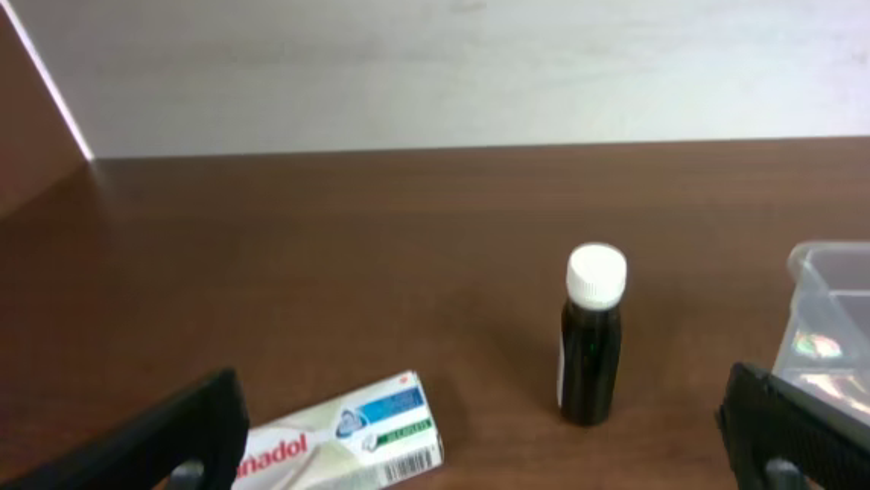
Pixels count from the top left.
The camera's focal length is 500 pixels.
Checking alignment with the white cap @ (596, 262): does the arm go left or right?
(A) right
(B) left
(A)
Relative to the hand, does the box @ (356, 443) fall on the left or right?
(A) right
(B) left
(B)
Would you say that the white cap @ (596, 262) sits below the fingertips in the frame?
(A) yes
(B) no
(B)
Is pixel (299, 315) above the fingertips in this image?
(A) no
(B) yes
(B)
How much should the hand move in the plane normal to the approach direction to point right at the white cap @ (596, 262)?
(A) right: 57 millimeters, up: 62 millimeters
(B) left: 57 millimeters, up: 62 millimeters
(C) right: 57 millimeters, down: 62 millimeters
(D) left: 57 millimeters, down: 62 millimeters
(C)
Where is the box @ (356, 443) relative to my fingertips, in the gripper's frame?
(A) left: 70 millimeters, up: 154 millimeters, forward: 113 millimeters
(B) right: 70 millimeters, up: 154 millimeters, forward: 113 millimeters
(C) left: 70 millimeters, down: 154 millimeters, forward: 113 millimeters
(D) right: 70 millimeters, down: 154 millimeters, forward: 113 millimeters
(C)
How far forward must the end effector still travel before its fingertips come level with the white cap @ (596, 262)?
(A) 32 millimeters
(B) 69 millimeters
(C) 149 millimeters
(C)
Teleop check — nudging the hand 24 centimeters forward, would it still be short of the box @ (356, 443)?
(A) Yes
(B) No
(B)
